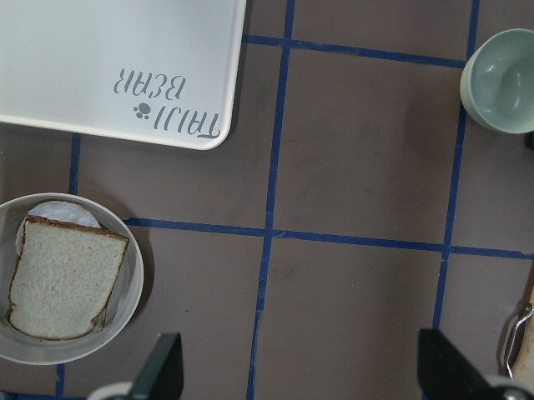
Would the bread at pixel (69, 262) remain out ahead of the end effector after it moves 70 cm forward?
no
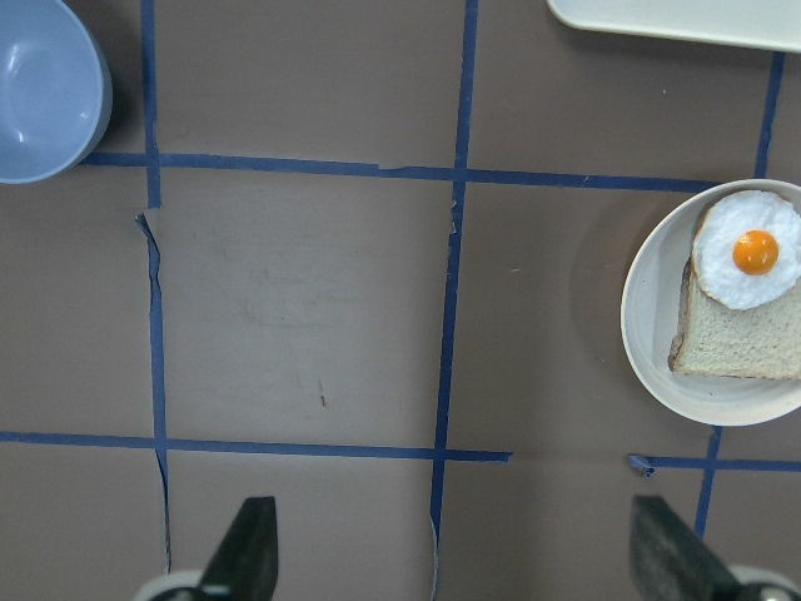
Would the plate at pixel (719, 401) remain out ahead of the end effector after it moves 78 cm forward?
no
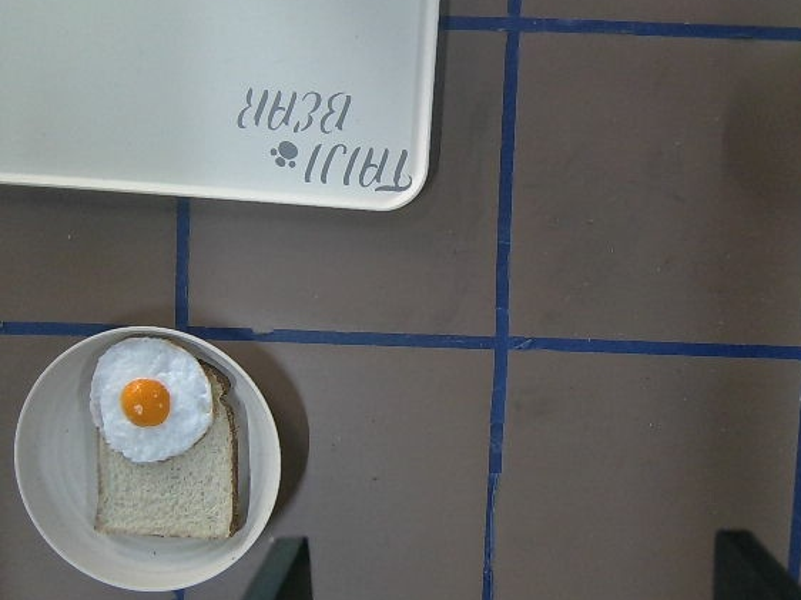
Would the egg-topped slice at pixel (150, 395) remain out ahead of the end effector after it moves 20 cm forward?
yes
